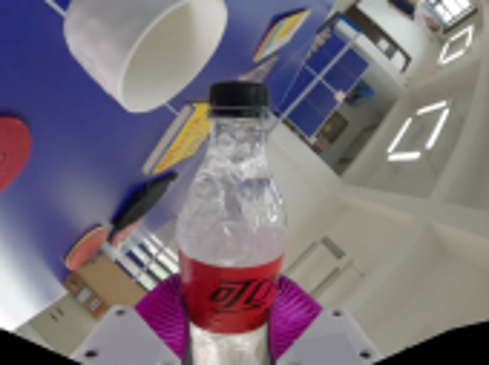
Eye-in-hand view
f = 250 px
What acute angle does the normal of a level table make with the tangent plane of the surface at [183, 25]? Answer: ~52°
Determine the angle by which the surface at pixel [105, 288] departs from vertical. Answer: ~0°
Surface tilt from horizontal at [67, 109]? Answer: ~0°
